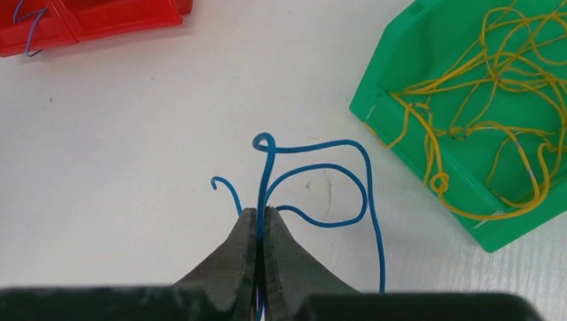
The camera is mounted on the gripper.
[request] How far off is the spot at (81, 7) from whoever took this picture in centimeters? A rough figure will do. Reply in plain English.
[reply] The image puts the spot at (81, 7) at a depth of 36 centimetres.
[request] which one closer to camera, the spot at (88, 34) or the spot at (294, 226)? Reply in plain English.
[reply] Comparing the spot at (88, 34) and the spot at (294, 226), the smaller distance from the camera belongs to the spot at (294, 226).
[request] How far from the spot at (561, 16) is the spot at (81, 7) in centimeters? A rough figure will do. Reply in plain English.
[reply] The actual distance between the spot at (81, 7) and the spot at (561, 16) is close to 38 centimetres.
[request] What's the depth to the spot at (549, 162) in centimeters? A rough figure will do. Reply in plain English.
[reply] From the lens, the spot at (549, 162) is about 24 centimetres away.
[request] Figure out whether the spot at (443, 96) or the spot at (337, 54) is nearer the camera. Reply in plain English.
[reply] Between the spot at (337, 54) and the spot at (443, 96), the one more in the foreground is the spot at (443, 96).
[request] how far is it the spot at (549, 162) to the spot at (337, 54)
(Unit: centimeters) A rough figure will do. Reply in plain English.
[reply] The distance separating the spot at (549, 162) and the spot at (337, 54) is roughly 16 centimetres.
